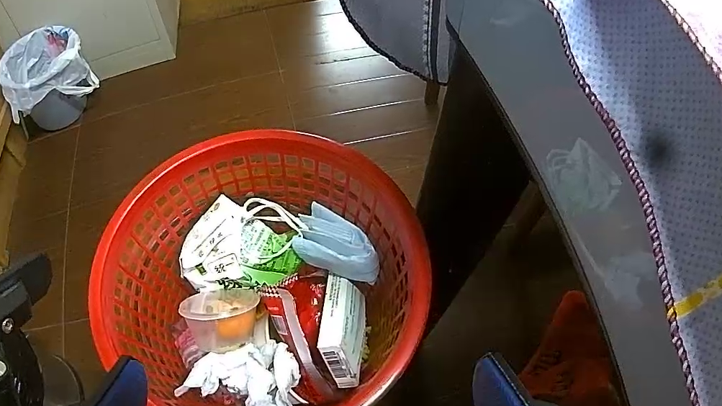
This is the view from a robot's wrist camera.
Range to the white bag?
[A] 475 millimetres
[B] 931 millimetres
B
Tell me which of the white box and the cloth-covered dark table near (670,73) sits nearer to the lens.
[A] the cloth-covered dark table
[B] the white box
A
Before I go further, how long is the white box?
[A] 16 millimetres
[B] 72 millimetres
[C] 26 millimetres
[D] 43 millimetres
B
Tell me how wide the blue face mask is.
[A] 39 millimetres
[B] 73 millimetres
A
